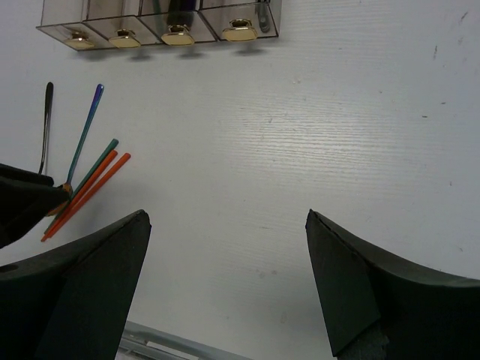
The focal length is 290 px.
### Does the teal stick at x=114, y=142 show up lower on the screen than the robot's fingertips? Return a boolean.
False.

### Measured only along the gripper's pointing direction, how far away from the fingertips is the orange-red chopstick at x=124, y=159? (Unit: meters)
0.205 m.

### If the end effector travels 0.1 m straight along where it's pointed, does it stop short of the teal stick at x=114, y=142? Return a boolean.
True

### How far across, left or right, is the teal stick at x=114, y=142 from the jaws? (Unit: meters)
Left 0.174 m.

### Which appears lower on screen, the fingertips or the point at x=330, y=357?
The point at x=330, y=357.

